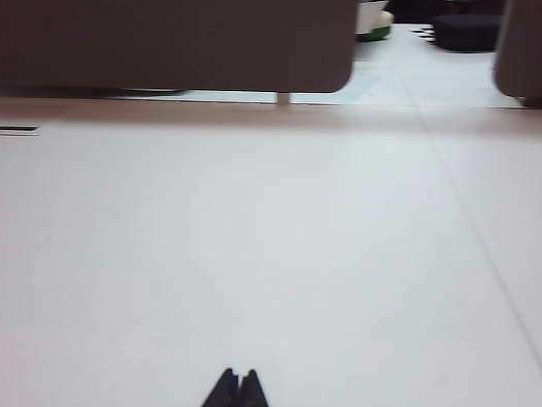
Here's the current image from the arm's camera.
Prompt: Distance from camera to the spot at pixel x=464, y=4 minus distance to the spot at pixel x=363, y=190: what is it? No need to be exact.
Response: 240 cm

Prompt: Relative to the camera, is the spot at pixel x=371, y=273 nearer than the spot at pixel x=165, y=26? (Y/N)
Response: Y

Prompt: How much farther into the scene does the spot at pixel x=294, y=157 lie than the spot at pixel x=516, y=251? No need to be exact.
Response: 17 cm

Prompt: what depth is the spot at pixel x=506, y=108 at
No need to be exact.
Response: 71 cm

